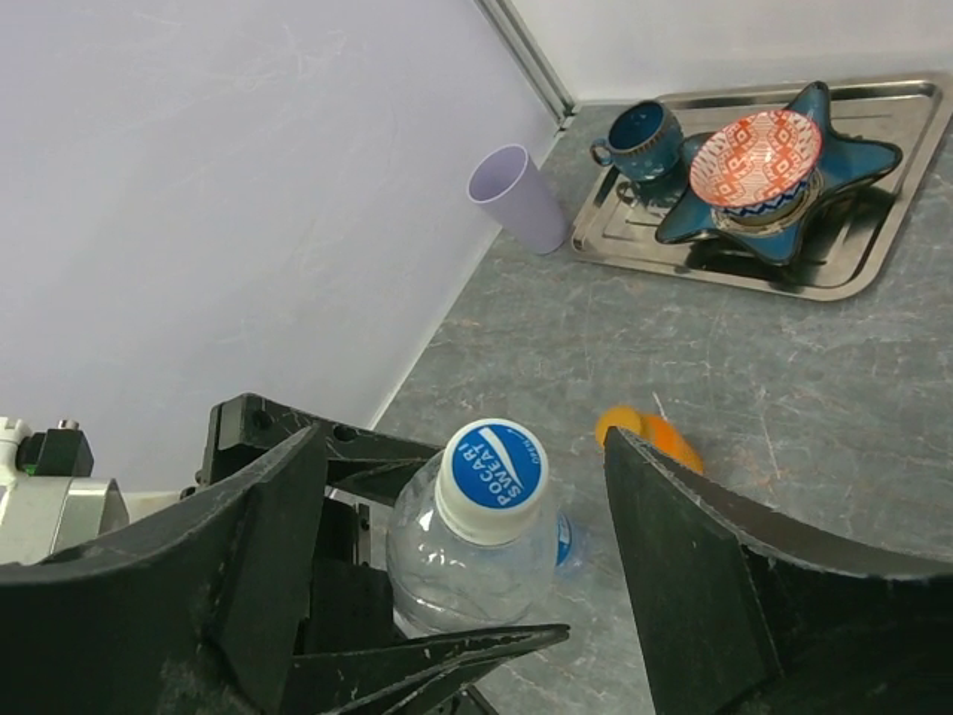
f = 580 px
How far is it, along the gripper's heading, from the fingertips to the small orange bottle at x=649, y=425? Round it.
0.17 metres
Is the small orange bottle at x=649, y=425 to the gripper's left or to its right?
right
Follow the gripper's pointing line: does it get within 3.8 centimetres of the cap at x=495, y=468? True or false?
true
